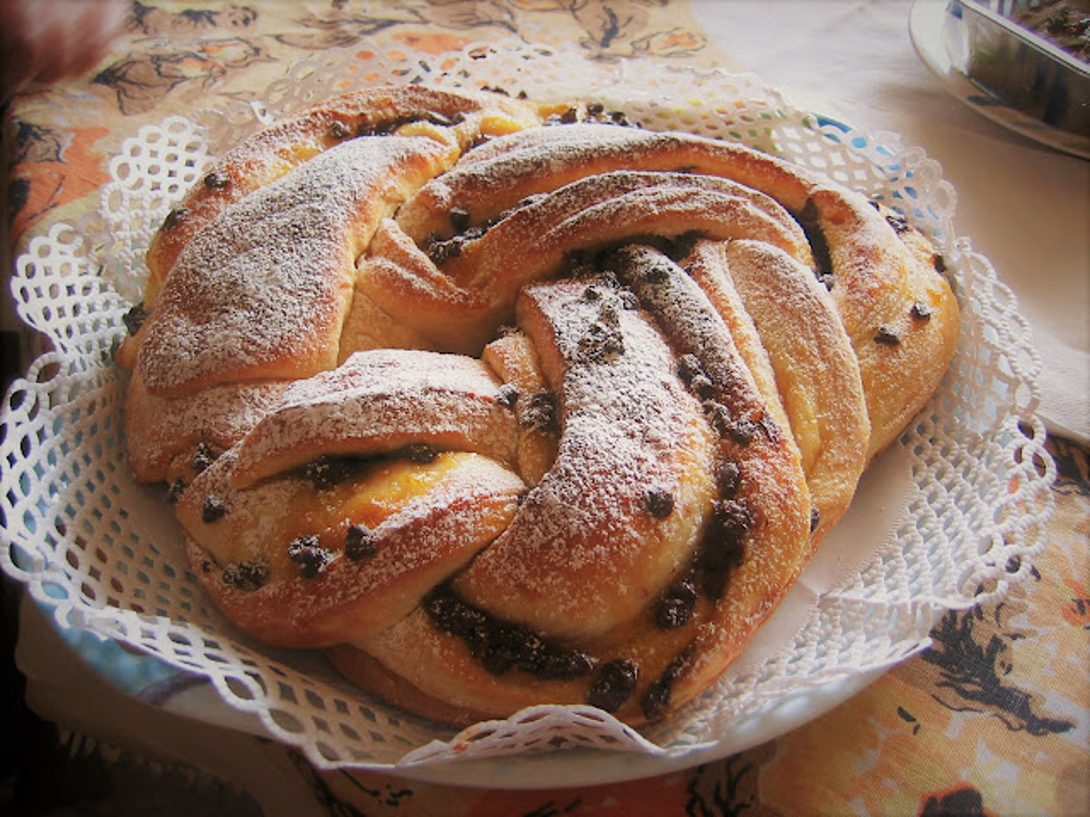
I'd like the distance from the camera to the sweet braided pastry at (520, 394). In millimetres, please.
381 mm
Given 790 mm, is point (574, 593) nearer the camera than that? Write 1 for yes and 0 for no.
1
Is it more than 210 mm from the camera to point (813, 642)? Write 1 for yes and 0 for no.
1
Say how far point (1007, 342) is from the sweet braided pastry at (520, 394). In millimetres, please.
177 mm
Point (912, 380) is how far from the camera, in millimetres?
413 mm
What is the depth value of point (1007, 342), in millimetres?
425 mm
